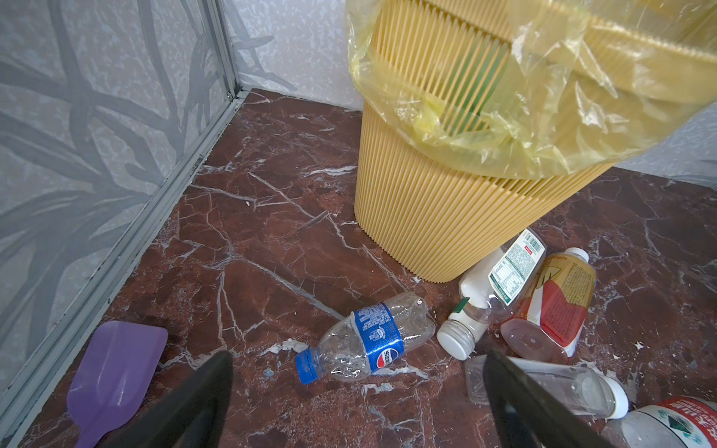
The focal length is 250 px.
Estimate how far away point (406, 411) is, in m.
0.278
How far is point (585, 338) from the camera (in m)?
0.355
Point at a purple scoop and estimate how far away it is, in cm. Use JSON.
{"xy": [112, 376], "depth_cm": 25.1}
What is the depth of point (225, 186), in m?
0.406
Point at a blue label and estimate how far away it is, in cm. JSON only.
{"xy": [368, 340], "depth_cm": 26.9}
